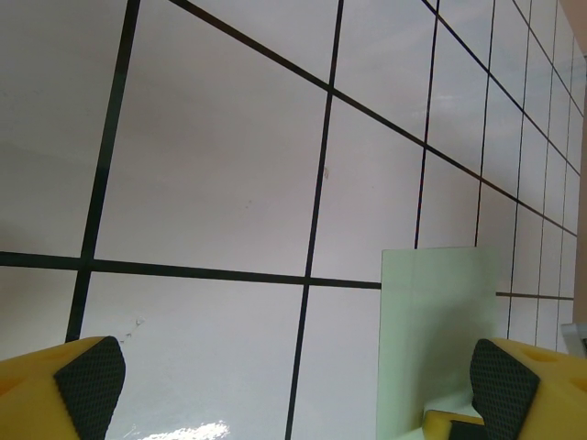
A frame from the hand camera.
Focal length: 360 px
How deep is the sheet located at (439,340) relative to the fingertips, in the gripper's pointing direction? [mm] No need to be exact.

The forward offset of the sheet located at (439,340) from the gripper's fingertips along the gripper's pointing direction is 137 mm.

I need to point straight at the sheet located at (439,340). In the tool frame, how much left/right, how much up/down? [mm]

To center the sheet located at (439,340) on the tool axis, the gripper moves 110 mm to the right and 130 mm down.

